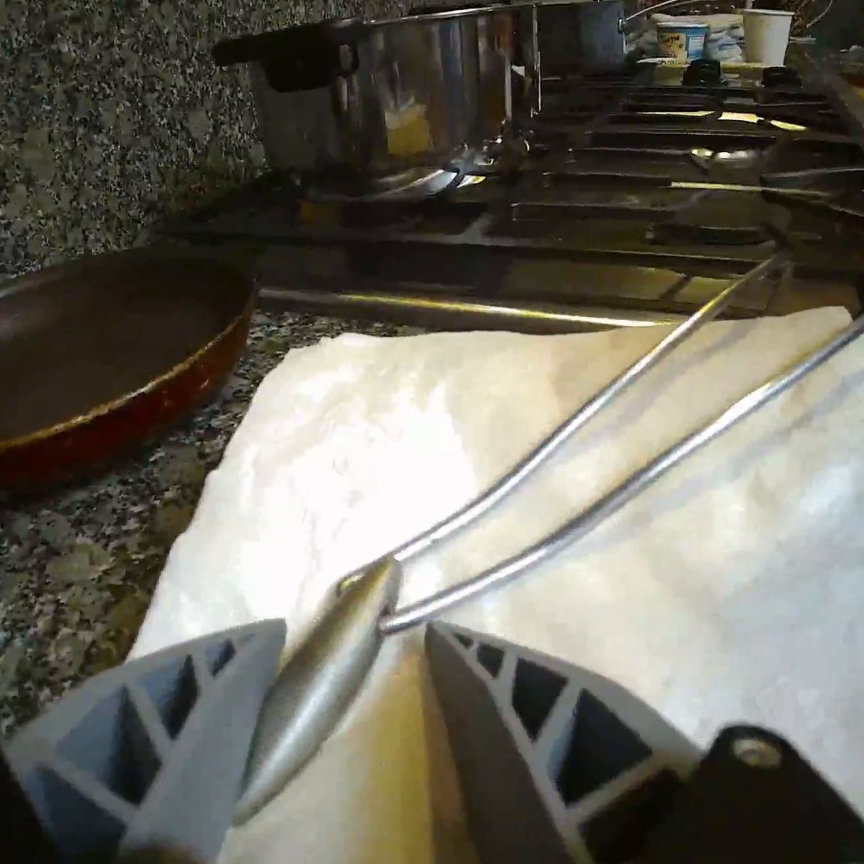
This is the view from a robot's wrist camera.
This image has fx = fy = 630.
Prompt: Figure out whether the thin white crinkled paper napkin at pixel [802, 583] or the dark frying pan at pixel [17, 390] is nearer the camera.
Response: The thin white crinkled paper napkin

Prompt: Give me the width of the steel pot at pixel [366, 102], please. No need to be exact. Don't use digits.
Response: Ten centimetres

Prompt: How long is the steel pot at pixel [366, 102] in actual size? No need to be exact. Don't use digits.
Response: Sixteen centimetres

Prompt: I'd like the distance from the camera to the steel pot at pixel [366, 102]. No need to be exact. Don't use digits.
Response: Thirty-five centimetres

